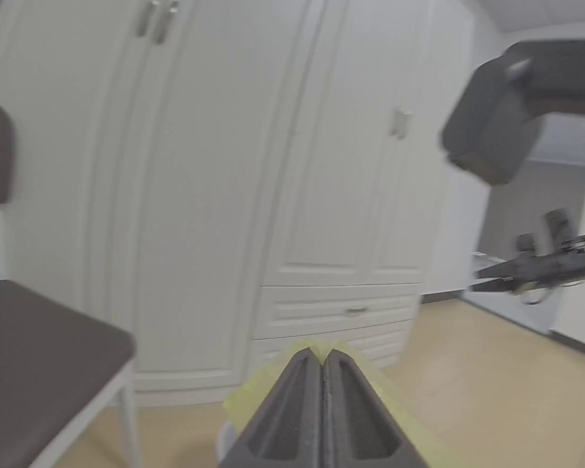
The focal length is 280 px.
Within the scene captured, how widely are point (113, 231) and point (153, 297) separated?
193 millimetres

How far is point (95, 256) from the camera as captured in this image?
57.5 cm

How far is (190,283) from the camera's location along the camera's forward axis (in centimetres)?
69.7

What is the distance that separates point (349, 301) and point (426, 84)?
86.7 centimetres

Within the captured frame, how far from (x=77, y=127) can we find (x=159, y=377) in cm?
68.2

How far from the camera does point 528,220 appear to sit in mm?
4757

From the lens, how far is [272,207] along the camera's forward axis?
74.4 cm

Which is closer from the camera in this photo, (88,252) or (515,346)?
(88,252)

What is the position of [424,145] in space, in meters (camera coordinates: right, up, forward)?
(0.503, 0.338, 0.949)

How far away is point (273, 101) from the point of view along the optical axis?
0.662m

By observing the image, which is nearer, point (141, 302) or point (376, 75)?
point (141, 302)

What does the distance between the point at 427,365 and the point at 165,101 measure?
1.542 metres

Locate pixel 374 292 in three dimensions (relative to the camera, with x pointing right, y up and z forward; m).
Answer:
(0.312, -0.229, 1.022)

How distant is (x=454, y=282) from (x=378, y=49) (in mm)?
2304

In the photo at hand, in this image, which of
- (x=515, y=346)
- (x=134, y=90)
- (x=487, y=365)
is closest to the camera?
(x=134, y=90)

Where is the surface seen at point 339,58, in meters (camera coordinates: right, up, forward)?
(0.127, 0.510, 0.702)

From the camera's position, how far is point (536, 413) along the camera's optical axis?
0.828 metres

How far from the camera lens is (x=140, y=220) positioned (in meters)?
0.602

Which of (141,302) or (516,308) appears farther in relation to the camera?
(516,308)

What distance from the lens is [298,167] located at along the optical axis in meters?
0.745

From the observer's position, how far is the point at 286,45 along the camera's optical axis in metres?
0.629

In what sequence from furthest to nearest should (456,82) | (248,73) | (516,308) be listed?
(516,308) > (456,82) > (248,73)

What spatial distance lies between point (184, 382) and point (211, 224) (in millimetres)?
494
